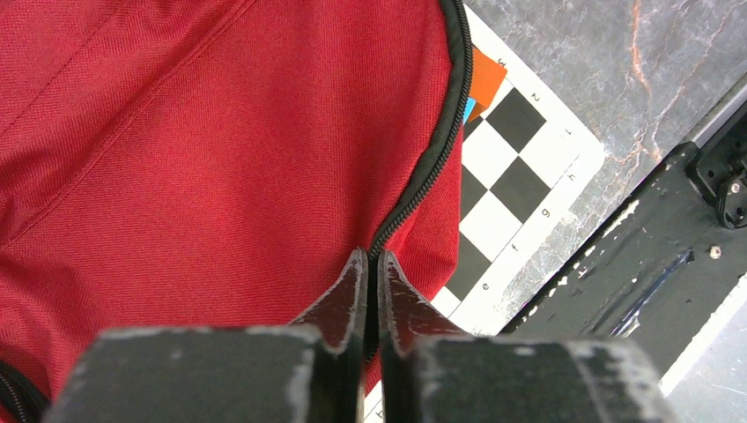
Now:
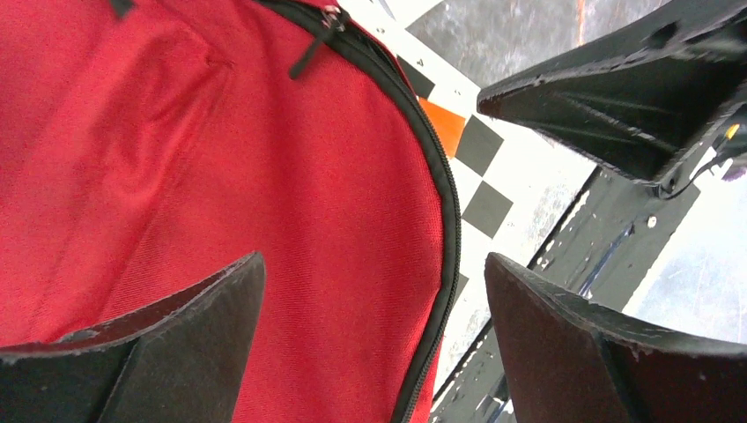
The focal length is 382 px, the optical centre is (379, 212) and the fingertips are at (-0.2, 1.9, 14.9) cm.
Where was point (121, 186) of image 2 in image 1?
[146, 23]
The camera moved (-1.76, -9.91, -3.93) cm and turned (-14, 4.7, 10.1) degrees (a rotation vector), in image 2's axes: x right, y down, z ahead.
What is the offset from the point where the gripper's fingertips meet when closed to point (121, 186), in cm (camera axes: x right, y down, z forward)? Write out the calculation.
Same point in image 1: (146, 23)
Lens distortion: small
With the camera's turn undone = (146, 23) rotated by (14, -4.7, -10.1) degrees = (10, -69)
Disparity in y = -69 - 186 = -255 px
Pixels from centre = -69 - 212 = -281 px
Depth = (focal length * move down - pixels from centre * move ahead) / disparity = (382 * (-9.91) - (-281) * (-3.93)) / (-255) = (-3785.62 - 1104.33) / (-255) = -4889.95 / (-255) = 19.2 cm
Right of the camera ≈ -13.2 cm
Down from the camera ≈ -1.3 cm
Offset = (right, down, depth) - fingertips = (-13.2, -1.3, 19.2) - (-0.2, 1.9, 14.9) = (-13.0, -3.2, 4.3) cm
Between the fingers? no
